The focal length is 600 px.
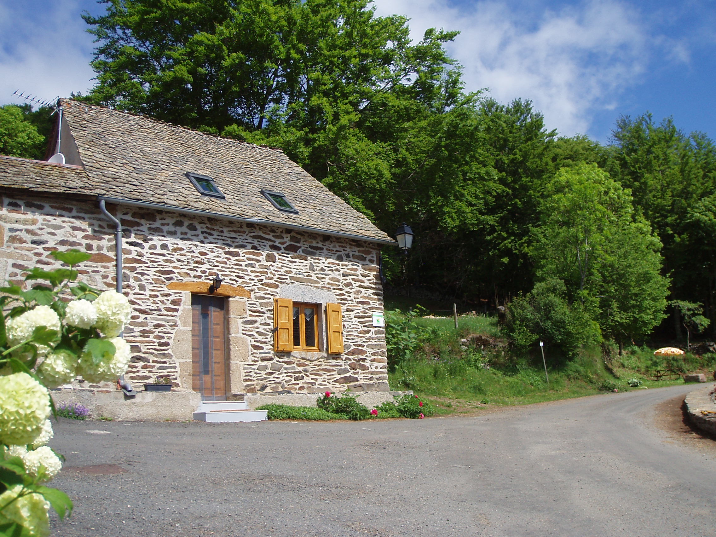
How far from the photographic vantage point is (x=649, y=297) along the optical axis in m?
26.4

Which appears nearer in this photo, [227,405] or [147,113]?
[227,405]

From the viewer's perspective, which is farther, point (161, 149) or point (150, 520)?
point (161, 149)

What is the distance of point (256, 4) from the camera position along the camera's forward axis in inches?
808

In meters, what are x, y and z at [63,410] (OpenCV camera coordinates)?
(-4.07, 1.97, 8.37)

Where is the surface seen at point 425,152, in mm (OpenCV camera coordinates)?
(2563, -4383, 22828)

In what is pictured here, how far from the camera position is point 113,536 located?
372 cm

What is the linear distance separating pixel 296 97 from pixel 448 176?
637 cm

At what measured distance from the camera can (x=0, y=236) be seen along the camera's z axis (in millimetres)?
9172

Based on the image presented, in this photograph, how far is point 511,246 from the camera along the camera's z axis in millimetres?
29125

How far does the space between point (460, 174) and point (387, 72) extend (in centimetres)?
496

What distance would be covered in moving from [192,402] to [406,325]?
8.26 metres

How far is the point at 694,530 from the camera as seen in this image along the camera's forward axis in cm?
463

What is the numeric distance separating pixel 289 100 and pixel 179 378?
14.3 metres

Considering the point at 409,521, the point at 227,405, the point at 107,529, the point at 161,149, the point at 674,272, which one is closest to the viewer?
the point at 107,529

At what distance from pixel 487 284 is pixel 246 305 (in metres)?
23.1

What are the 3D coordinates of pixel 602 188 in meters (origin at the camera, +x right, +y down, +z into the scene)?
(10.83, -3.54, 26.80)

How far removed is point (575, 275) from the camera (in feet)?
83.7

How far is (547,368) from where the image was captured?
20531mm

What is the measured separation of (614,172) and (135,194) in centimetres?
2974

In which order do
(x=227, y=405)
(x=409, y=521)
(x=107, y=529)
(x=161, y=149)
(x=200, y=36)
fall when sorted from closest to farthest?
1. (x=107, y=529)
2. (x=409, y=521)
3. (x=227, y=405)
4. (x=161, y=149)
5. (x=200, y=36)

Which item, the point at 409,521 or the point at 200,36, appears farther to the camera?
the point at 200,36

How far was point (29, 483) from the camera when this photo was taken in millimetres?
1734
